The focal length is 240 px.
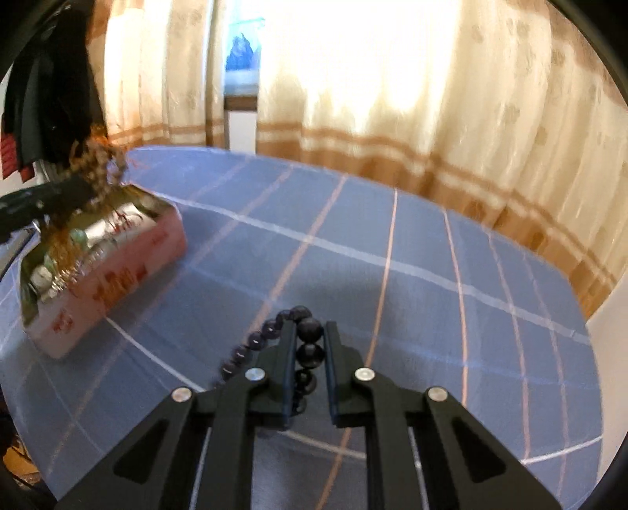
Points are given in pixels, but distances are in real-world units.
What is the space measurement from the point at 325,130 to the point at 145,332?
2.221ft

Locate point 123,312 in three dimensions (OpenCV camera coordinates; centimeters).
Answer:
(-15.7, 3.8, 15.9)

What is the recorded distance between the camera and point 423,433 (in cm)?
5.4

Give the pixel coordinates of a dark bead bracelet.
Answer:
(308, 345)

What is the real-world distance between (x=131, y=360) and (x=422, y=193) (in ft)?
2.59

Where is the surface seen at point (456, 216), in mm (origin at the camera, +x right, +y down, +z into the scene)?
(251, -85, 339)

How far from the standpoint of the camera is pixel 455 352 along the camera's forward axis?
16.5 cm

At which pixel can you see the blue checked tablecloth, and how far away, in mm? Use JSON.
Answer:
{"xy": [431, 283], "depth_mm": 224}

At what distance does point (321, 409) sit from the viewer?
13.1 centimetres

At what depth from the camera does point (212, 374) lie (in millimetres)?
139

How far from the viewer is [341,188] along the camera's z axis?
347mm

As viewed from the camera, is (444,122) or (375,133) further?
(375,133)

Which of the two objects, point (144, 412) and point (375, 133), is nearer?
point (144, 412)

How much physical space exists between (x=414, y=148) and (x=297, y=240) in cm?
56.1

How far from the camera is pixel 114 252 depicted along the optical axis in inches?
5.90

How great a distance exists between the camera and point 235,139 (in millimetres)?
831

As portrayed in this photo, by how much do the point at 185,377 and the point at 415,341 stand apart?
6.82 inches

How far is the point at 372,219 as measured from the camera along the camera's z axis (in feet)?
0.97

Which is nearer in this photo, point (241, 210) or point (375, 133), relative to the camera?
point (241, 210)
